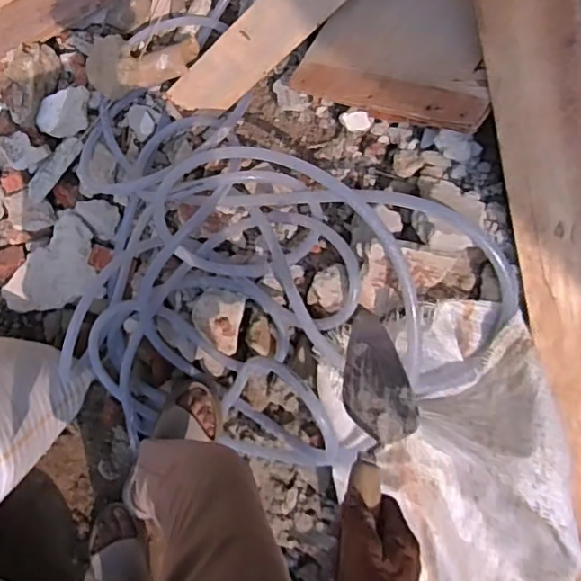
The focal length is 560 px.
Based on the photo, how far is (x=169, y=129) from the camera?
1056 mm

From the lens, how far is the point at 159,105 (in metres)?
1.085

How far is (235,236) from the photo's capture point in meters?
1.022

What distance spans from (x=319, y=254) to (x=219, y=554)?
1.731 feet

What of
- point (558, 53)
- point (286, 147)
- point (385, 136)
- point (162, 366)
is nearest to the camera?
point (558, 53)

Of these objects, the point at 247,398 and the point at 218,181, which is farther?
the point at 247,398

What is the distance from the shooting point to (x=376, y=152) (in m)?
0.936

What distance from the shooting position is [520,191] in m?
0.812

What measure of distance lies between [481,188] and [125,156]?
0.639 m

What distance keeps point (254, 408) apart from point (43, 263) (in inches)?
19.68

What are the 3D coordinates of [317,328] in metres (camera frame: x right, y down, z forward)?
(0.033, 0.049, 0.950)

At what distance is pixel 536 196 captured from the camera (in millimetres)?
813

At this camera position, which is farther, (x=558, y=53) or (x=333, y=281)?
(x=333, y=281)

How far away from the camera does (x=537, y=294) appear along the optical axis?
33.71 inches

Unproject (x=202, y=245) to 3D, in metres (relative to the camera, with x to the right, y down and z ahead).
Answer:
(-0.160, -0.085, 1.003)

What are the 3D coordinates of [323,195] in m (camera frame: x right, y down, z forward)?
(0.046, -0.151, 0.876)

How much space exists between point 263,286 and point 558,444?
1.501 feet

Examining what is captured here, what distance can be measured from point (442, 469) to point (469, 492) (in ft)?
0.139

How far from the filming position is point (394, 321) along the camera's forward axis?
3.071 feet

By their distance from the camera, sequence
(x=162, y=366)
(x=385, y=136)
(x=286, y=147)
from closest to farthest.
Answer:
1. (x=385, y=136)
2. (x=286, y=147)
3. (x=162, y=366)

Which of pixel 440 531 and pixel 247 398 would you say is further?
pixel 247 398

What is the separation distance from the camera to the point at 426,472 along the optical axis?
999 mm

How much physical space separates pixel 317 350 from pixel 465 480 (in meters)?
0.273
